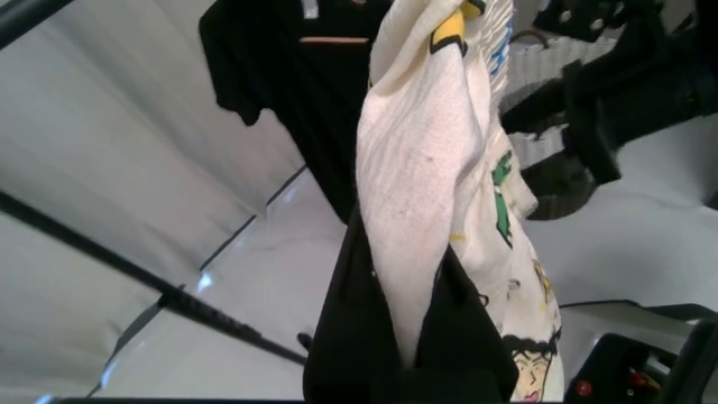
From the camera's viewpoint, the closer of pixel 24,86 and pixel 190,351 is pixel 24,86.
From the camera's viewpoint, the closer of pixel 79,333 and pixel 570,302 is pixel 570,302.
From the camera's viewpoint, the closer of pixel 79,194 and pixel 692,253 is pixel 692,253.
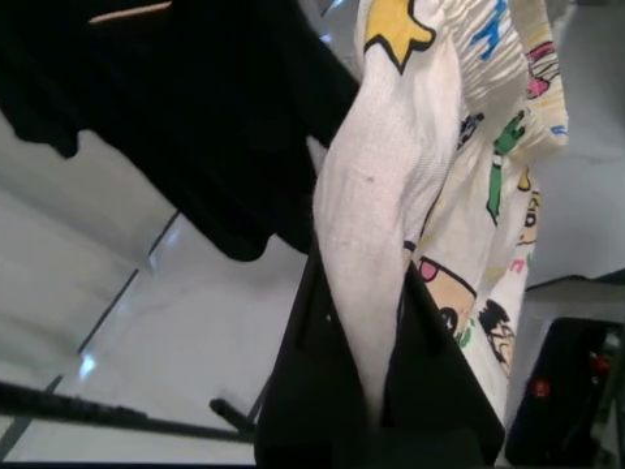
From the camera's viewpoint, the closer of pixel 73,194 and pixel 90,82 is pixel 90,82.
From the camera's viewpoint, the closer of pixel 18,261 and pixel 294,125 is pixel 294,125.
From the camera's viewpoint, the closer of pixel 574,41 and pixel 300,107 is pixel 300,107.
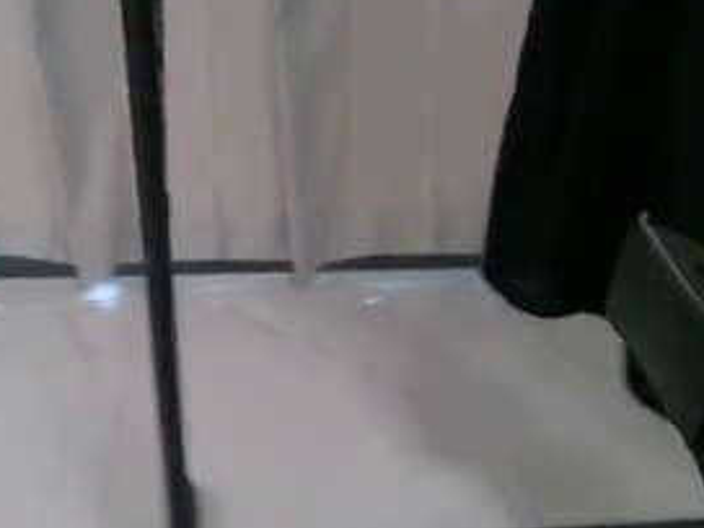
From the camera's viewpoint, the closer of pixel 506,314 and pixel 34,376 is pixel 34,376.
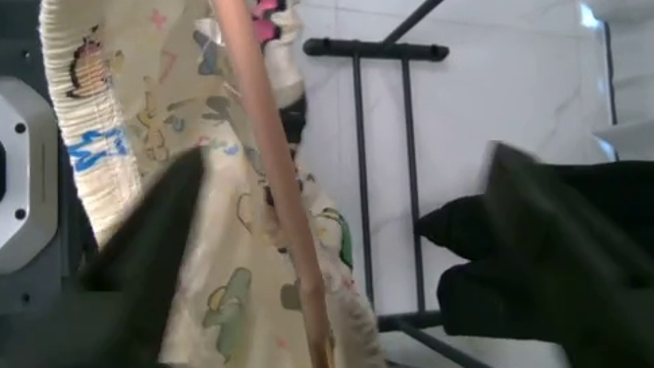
From the camera's viewpoint, the closer of pixel 39,77 and pixel 359,19 is pixel 39,77.
